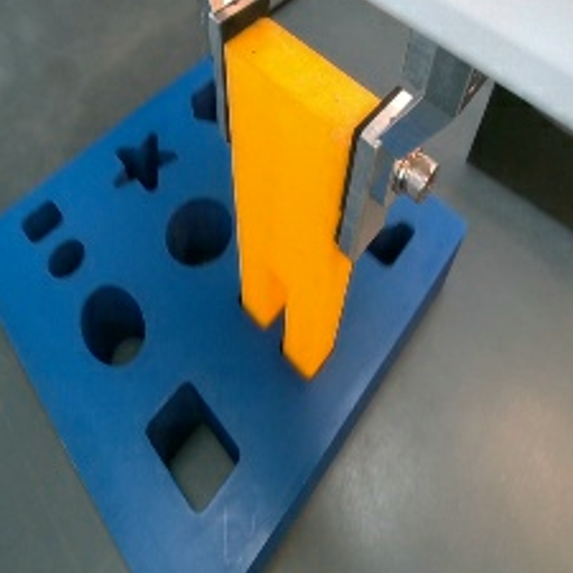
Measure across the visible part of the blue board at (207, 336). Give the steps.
True size ~ 23.5 cm
Endpoints: (8, 212), (349, 425)
Size in pixels = sqrt((349 - 8)**2 + (425 - 212)**2) = 402 px
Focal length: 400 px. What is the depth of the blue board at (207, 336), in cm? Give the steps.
Depth = focal length * true size / size in pixels = 400 * 23.5 / 402 = 23.4 cm
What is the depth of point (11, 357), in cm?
26.6
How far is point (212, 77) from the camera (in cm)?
31.4
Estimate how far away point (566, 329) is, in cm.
26.2
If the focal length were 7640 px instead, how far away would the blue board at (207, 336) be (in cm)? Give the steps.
Depth = focal length * true size / size in pixels = 7640 * 23.5 / 402 = 446.6 cm
